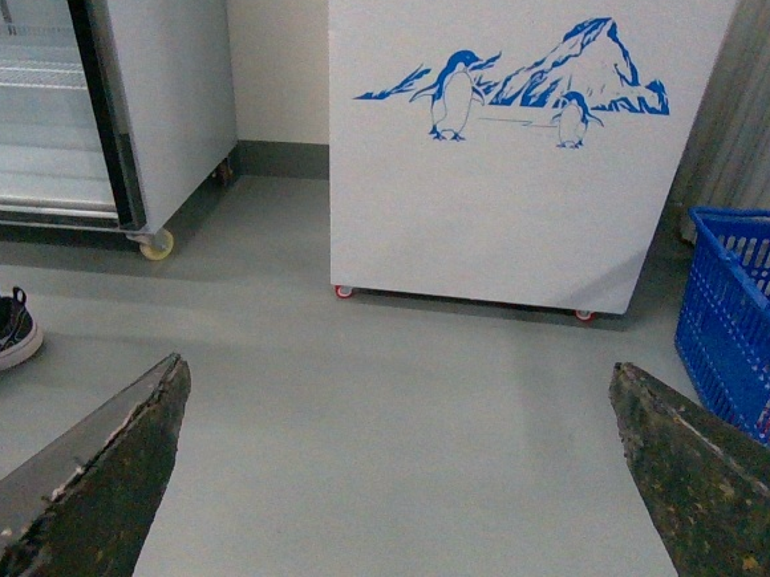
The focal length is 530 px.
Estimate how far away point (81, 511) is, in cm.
6.7
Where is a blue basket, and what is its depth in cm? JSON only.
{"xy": [728, 317], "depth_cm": 74.5}
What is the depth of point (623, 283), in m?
0.871
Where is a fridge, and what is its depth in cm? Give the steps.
Location: (518, 80)
Endpoints: (331, 129), (689, 129)
Size in pixels = 689 - 331 = 358 px
Actual size ≈ 50.4 cm
Depth = focal length · actual size / size in pixels = 530 · 50.4 / 358 = 74.6 cm
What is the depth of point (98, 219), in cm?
102.7
